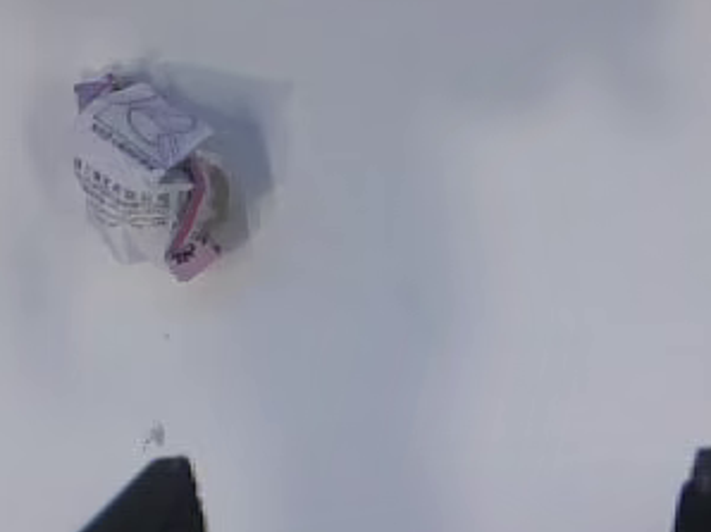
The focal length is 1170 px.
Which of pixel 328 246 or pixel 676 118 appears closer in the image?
pixel 676 118

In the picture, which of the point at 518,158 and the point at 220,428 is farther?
the point at 220,428

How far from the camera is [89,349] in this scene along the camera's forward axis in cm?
33.8

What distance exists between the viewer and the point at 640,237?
0.305 metres

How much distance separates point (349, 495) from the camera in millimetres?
330

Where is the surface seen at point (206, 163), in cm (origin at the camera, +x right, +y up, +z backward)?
(-3.8, 2.7, -30.7)

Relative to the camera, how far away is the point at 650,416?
0.311 meters

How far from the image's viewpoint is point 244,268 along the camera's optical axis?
1.071 ft

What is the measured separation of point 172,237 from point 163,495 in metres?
0.202

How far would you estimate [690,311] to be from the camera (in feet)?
1.001

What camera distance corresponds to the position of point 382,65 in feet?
1.022

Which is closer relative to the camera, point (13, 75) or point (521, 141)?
point (521, 141)

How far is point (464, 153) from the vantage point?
31.0 cm

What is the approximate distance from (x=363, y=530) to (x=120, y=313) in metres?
0.092

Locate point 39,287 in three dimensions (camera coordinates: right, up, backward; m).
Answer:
(-0.089, -0.006, -0.338)

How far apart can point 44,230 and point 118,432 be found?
0.061 metres

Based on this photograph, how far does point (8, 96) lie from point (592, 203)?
16.3cm

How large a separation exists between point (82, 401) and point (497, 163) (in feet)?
0.447

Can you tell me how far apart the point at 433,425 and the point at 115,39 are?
0.137 meters

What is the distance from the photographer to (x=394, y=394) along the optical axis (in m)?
0.324

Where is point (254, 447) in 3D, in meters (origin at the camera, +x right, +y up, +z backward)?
(-0.028, -0.051, -0.333)
